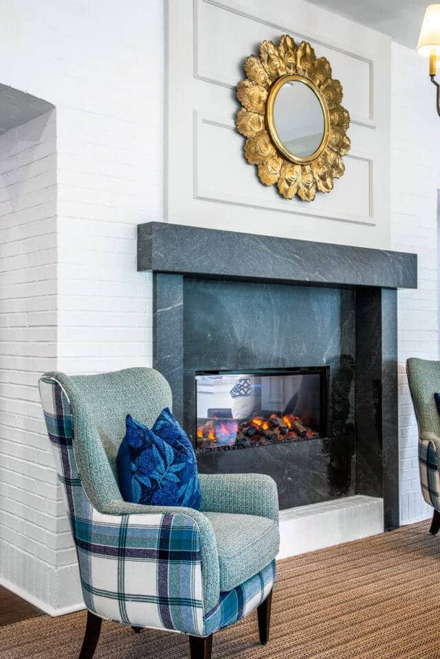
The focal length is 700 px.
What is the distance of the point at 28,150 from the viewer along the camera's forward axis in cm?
301

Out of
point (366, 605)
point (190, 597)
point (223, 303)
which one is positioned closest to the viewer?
point (190, 597)

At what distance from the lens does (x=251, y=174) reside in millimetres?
3523

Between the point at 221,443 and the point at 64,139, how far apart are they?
167cm

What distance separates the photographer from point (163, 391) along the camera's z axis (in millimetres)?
2721

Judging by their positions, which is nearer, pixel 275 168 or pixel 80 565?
pixel 80 565

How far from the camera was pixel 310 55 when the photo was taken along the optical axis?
3.75 m

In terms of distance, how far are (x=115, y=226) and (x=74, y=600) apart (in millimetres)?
1577

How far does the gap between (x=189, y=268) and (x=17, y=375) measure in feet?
2.97

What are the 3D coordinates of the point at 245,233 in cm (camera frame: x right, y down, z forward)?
(12, -46, 333)

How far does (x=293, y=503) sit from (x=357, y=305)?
4.01 ft

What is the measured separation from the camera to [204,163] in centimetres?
332

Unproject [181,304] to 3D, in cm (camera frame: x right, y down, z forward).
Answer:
(-18, -12, 320)

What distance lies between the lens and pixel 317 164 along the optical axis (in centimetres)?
379

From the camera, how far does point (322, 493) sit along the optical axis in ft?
13.1

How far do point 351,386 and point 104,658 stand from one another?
7.41ft

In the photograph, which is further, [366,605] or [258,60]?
[258,60]

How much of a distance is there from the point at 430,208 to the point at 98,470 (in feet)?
9.99

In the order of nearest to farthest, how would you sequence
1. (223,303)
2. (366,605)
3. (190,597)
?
(190,597) < (366,605) < (223,303)

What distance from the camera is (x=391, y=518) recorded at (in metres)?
4.04

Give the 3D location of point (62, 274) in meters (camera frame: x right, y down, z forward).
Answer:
(-0.65, -0.22, 2.86)

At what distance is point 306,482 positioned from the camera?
3.90 metres

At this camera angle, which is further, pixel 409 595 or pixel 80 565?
pixel 409 595
